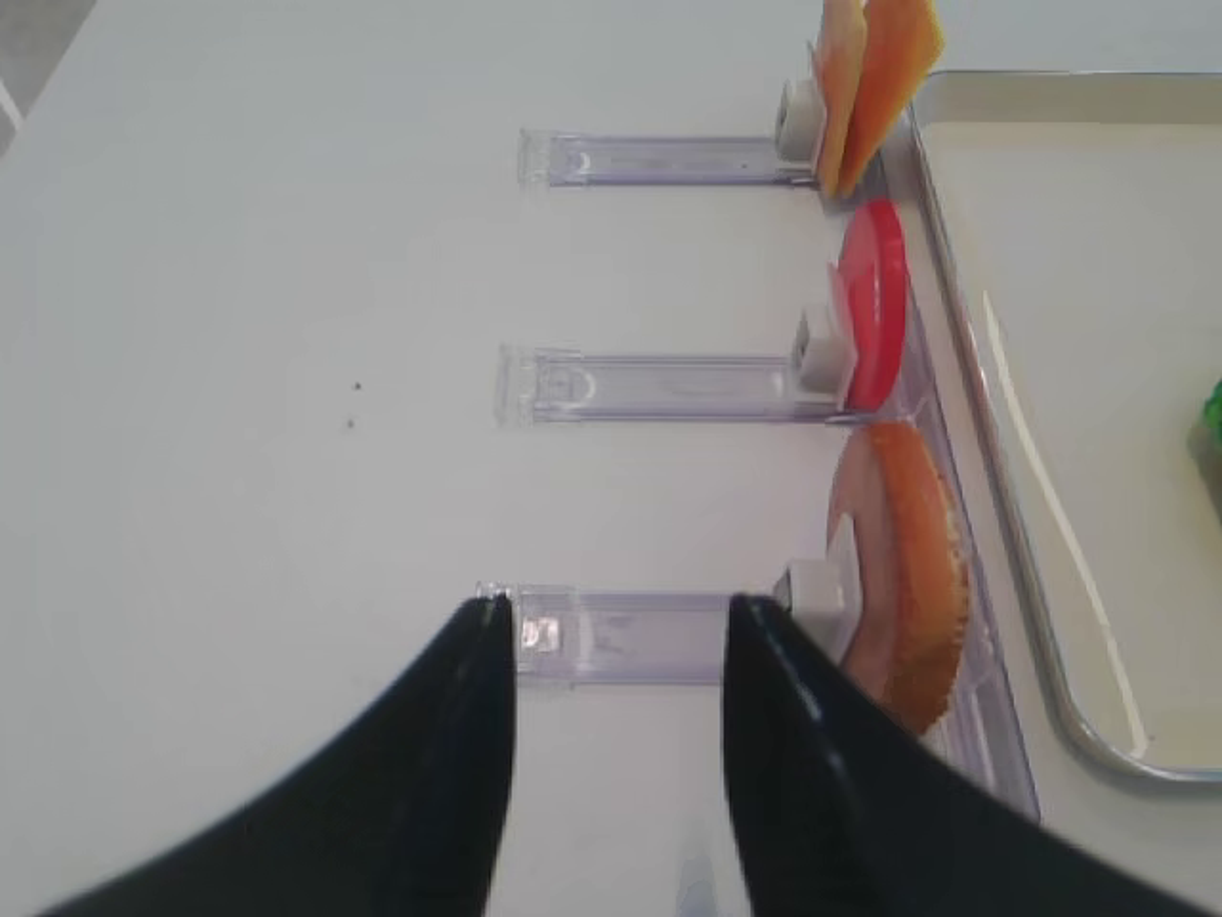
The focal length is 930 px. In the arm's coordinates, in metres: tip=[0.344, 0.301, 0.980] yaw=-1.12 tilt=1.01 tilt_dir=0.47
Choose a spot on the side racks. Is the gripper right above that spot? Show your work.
Side racks: at (659, 383)
Going straight down, the gripper lands at: (641, 906)
Error right in the picture ≈ 0.015 m
Error up in the picture ≈ 0.201 m
Picture right, in the arm's axes = (cos(yaw), sin(yaw)) = (cos(-1.12), sin(-1.12)) = (0.436, -0.900)
Picture up, in the arm's axes = (-sin(yaw), cos(yaw)) = (0.900, 0.436)
Move = error right * picture right + error up * picture up = 0.015 * (0.436, -0.900) + 0.201 * (0.900, 0.436) = (0.187, 0.074) m
Goal = tip + move = (0.344, 0.301) + (0.187, 0.074) = (0.531, 0.375) m
Distance to move = sqrt(0.187^2 + 0.074^2) = 0.201 m
Lined up (within 0.02 m)? 0.201 >= 0.02, so no
